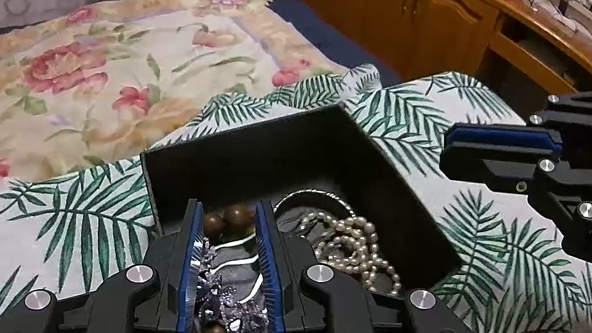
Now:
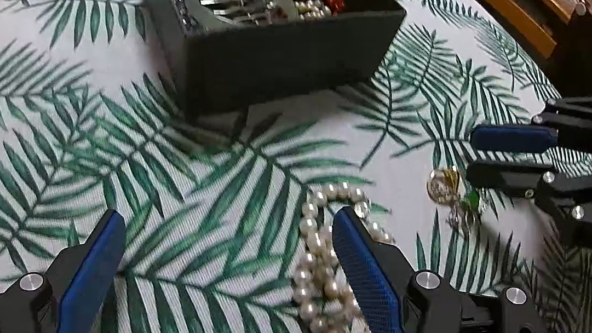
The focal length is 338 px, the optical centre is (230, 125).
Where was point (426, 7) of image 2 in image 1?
hidden
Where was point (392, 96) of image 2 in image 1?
hidden
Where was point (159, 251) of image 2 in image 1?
out of view
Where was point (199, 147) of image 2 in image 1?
out of view
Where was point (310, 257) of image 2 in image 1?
out of view
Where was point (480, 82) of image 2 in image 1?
[523, 248]
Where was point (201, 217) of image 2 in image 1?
out of view
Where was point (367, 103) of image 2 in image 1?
out of view
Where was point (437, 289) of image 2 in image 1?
on the gripper
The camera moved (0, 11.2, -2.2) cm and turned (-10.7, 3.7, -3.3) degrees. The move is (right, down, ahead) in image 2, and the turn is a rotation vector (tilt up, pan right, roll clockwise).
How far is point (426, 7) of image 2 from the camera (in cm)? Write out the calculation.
Same point in image 1: hidden, so can't triangulate
Estimated depth ≈ 28.8 cm
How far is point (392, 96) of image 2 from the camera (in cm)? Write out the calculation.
Same point in image 1: hidden, so can't triangulate
Estimated depth ≈ 20.3 cm
